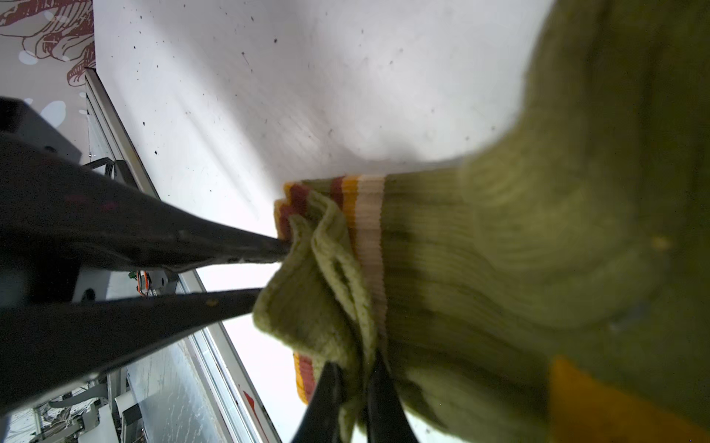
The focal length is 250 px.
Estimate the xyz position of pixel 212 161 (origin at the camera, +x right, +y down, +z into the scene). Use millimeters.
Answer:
(-101, -38, 177)

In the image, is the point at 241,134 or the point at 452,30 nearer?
the point at 452,30

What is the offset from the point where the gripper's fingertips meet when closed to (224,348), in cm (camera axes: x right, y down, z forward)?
(-11.7, 6.2, 13.4)

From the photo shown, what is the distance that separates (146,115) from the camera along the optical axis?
0.257m

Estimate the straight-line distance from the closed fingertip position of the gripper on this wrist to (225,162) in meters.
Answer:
0.139

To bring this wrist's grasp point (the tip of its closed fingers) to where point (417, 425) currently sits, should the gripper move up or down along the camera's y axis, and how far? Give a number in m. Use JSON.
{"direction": "down", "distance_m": 0.031}

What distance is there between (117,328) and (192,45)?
18.7 cm

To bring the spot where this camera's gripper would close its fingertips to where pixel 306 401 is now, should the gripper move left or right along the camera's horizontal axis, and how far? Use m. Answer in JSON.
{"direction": "left", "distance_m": 0.022}

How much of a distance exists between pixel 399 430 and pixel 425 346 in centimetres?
2.8

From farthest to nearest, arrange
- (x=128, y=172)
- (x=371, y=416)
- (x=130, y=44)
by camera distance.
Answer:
(x=128, y=172), (x=130, y=44), (x=371, y=416)

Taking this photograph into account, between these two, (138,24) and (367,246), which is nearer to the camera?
(367,246)

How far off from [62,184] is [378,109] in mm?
89

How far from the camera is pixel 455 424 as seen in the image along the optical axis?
0.079 metres

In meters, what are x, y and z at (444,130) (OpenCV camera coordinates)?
(0.028, -0.025, 0.077)

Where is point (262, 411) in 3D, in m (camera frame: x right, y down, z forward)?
(-0.076, 0.152, 0.208)

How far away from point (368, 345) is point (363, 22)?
4.00 inches

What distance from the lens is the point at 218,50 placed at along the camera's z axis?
5.97 inches

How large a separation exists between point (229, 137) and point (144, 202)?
10.2 cm

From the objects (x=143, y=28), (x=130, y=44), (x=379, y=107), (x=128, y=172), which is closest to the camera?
(x=379, y=107)

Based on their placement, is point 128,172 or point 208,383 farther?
point 128,172

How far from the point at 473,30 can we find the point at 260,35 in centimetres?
10.5

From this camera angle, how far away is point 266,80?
12.8cm

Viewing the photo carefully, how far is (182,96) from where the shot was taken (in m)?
0.194

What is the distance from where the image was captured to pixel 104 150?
0.411m

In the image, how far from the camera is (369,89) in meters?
0.091

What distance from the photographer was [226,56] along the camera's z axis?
0.148 metres

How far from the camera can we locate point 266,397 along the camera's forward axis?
0.186 metres
